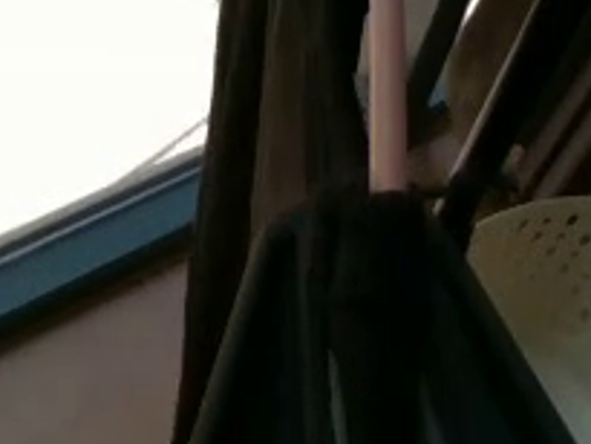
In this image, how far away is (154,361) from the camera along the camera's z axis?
1281 mm

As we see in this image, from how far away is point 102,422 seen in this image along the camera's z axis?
121.7 cm

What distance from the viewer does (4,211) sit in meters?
1.40

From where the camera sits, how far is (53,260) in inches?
51.66

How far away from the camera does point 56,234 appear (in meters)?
1.35

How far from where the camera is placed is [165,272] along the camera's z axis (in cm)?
136.9

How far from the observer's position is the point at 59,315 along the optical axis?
4.268 feet

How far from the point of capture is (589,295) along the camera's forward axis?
4.183ft

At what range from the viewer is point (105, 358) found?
1.27 m
